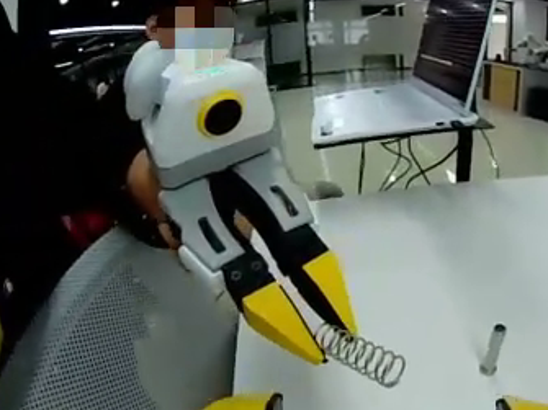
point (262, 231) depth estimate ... 9 inches
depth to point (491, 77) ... 162 inches
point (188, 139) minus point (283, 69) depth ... -213 inches
